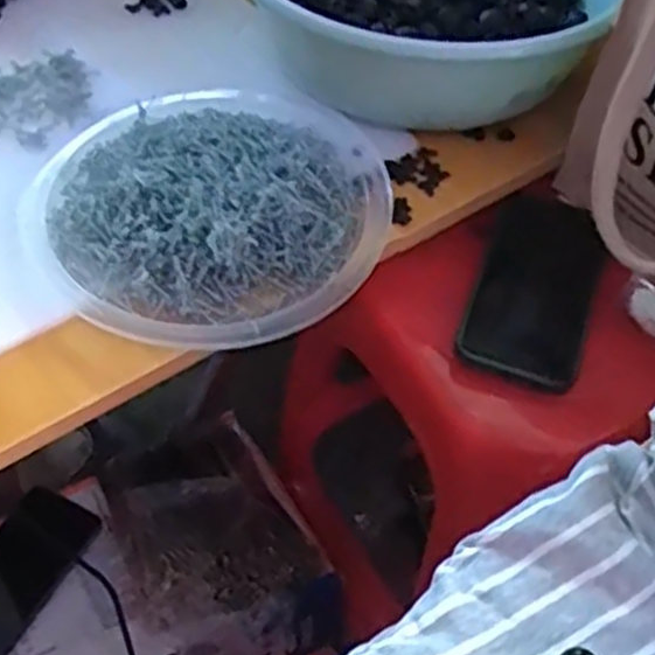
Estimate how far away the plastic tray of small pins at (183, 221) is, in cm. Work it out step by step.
Edge pixels: (19, 221), (392, 221)
Actual size ≈ 24.6 cm
Size in pixels = 392 - 19 = 373 px
Focal length ≈ 880 px
Depth = focal length · actual size / size in pixels = 880 · 24.6 / 373 = 58.0 cm
